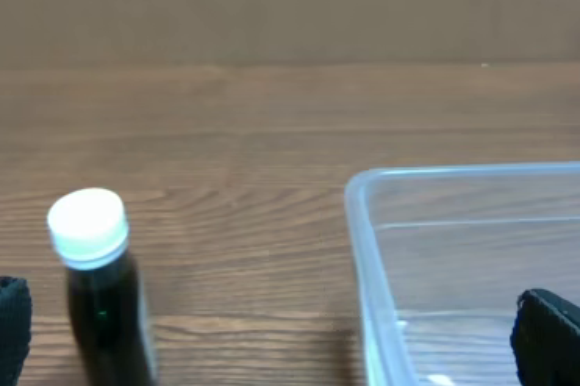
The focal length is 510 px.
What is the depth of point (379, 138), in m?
0.468
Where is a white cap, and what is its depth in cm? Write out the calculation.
Position in the image: (86, 218)
Edge pixels: (78, 191), (100, 267)
Apparent size = sqrt((100 - 78)^2 + (267 - 191)^2) = 79 px
Physical size: about 3.4 cm
Distance from the camera = focal length * physical size / apparent size = 510 * 3.4 / 79 = 21.9 cm
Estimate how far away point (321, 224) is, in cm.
36.8
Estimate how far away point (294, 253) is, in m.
0.341
